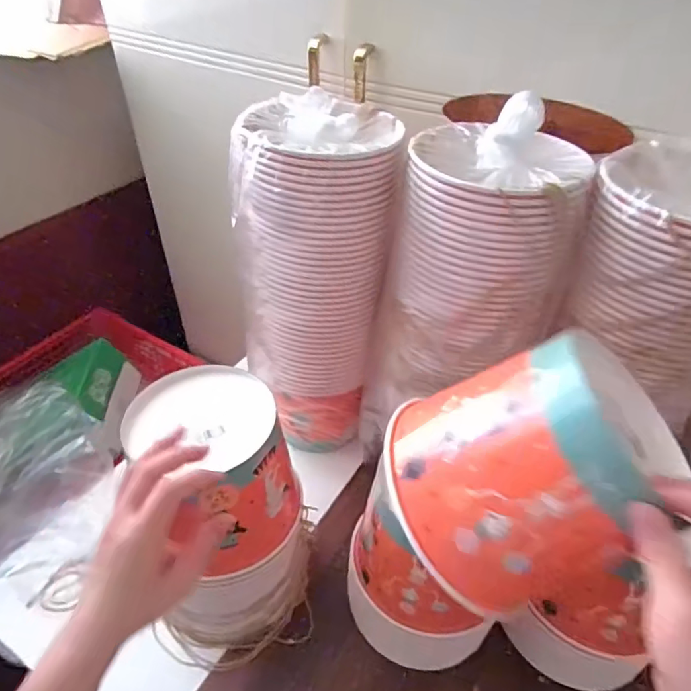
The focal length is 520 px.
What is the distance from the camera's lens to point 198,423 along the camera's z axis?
45.7 centimetres

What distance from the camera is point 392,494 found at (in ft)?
1.104

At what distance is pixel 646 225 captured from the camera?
1.295 ft

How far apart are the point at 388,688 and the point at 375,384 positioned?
314mm

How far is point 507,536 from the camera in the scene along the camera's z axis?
0.299 metres

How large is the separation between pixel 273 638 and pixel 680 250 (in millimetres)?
534

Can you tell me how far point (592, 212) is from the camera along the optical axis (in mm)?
440

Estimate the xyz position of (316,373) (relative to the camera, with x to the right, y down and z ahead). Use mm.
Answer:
(-37, 35, 644)

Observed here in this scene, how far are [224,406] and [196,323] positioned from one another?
844 millimetres

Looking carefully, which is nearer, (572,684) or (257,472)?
(257,472)

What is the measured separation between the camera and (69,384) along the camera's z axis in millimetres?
870

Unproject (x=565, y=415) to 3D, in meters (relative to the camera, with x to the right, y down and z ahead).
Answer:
(0.119, 0.038, 0.281)

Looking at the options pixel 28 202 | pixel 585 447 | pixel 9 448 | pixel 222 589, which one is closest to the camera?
pixel 585 447

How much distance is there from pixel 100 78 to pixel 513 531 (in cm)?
127.3

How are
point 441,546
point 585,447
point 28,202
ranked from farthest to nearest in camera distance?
1. point 28,202
2. point 441,546
3. point 585,447

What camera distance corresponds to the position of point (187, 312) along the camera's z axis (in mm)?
1244

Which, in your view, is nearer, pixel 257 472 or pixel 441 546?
pixel 441 546

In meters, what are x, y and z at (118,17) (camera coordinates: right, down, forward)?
(-0.687, -0.993, 1.568)

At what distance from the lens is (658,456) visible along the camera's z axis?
32.8cm

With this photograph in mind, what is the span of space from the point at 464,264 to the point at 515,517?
0.797 feet

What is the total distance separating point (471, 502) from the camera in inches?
12.04

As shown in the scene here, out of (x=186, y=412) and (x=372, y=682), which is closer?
(x=186, y=412)

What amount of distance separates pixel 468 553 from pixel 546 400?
0.340 feet
